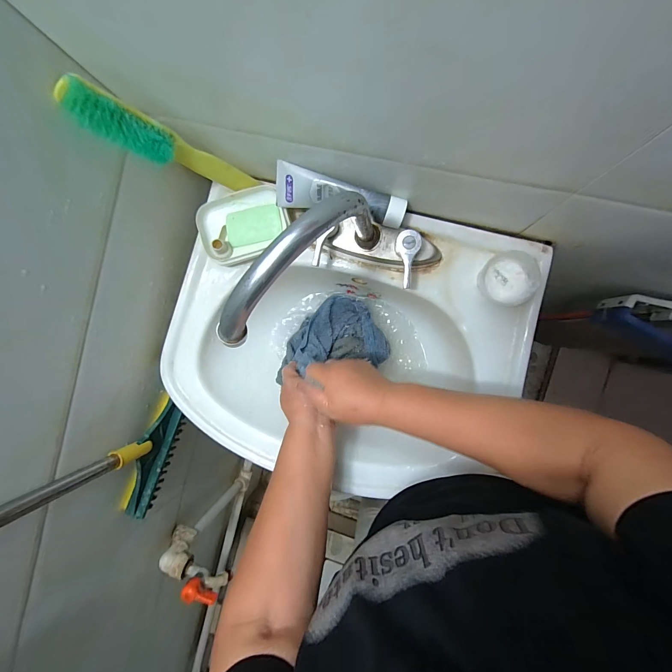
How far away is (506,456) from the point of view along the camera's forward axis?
285mm

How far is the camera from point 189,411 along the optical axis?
46.2 cm

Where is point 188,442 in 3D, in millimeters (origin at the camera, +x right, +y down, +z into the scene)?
(-293, 212, 633)

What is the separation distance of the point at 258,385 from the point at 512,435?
0.353m

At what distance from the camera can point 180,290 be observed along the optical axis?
44.7 cm

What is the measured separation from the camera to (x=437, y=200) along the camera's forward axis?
16.37 inches

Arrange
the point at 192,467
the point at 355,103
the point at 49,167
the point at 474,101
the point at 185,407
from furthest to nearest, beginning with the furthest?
the point at 192,467
the point at 185,407
the point at 355,103
the point at 474,101
the point at 49,167

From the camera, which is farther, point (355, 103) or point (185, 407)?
point (185, 407)

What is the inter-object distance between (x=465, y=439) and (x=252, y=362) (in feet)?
1.082

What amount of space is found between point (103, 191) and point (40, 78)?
93 mm

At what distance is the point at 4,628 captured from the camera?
0.346 metres

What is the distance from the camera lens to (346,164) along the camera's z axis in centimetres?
33.6

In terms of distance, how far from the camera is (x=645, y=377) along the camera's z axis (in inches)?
54.41

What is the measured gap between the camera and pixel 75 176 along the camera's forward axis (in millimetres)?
295

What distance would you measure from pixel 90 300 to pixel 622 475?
0.495 m

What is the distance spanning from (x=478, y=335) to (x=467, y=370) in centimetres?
5.3

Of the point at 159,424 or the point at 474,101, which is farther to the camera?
the point at 159,424

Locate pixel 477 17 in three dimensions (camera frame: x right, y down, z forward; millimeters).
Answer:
(139, -313, 312)

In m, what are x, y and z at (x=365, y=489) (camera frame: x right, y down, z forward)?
(0.041, 0.210, 0.436)

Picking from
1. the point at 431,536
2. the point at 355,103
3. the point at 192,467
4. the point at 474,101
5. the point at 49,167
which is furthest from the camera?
the point at 192,467

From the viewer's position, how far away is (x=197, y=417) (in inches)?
18.10

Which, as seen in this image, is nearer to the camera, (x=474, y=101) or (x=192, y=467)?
(x=474, y=101)

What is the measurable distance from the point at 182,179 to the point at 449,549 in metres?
0.473
